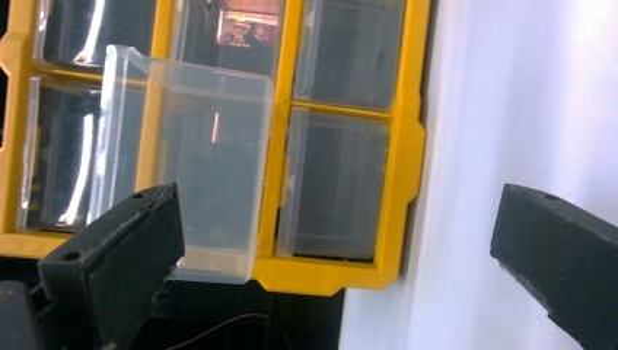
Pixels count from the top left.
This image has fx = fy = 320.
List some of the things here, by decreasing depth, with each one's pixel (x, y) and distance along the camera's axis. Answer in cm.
clear plastic bin: [334, 180]; 25.1 cm
clear plastic bin: [349, 54]; 25.0 cm
yellow storage rack: [403, 169]; 24.4 cm
clear plastic bin: [235, 35]; 24.3 cm
clear plastic bin: [63, 124]; 23.6 cm
clear plastic bin: [70, 32]; 23.2 cm
clear plastic bin: [212, 137]; 17.4 cm

